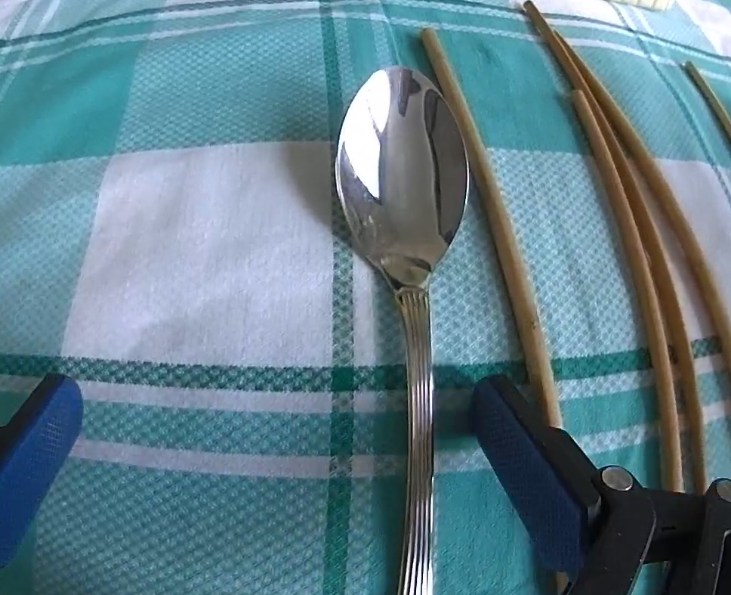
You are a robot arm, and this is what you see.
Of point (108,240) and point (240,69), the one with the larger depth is point (240,69).
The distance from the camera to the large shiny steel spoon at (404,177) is 13.0 cm.
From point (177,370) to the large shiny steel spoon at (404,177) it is 8.2 cm.
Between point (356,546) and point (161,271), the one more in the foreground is point (356,546).
